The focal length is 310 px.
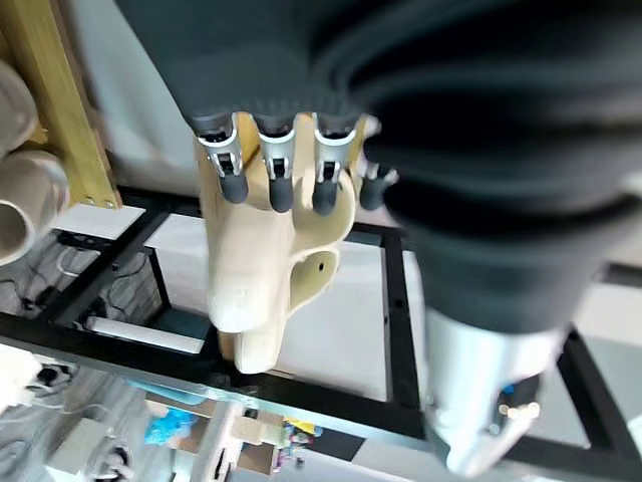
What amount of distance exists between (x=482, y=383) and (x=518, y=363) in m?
0.010

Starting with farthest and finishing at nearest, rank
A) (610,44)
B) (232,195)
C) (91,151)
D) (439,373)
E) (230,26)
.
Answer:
(91,151)
(232,195)
(439,373)
(230,26)
(610,44)

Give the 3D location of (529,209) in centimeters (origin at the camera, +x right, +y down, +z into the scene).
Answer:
(3.2, -0.8, 5.0)

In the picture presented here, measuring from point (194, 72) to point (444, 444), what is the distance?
12.3 cm

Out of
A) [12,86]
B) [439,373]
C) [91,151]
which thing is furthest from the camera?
[91,151]

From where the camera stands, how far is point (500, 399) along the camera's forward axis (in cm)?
7.2

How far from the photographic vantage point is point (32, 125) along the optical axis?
0.384 metres

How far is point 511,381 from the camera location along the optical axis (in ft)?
0.223

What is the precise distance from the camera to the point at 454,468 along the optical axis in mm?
111

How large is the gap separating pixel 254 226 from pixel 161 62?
13.0 centimetres

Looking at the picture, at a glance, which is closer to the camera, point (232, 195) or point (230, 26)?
point (230, 26)

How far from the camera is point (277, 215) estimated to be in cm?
19.7

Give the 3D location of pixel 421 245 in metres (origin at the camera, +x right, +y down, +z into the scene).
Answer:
(0.019, -0.003, 0.064)

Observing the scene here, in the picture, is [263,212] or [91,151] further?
[91,151]

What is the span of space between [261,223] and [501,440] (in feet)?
0.522

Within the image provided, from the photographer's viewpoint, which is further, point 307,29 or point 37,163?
point 37,163

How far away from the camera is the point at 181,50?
64mm

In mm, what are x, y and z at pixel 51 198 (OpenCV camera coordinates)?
(-349, -77, 394)

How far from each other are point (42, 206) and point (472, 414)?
492mm

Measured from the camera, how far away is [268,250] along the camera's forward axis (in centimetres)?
20.2

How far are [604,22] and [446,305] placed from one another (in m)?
0.049

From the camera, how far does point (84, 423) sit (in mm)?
1157

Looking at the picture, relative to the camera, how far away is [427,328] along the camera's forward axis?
0.077 metres
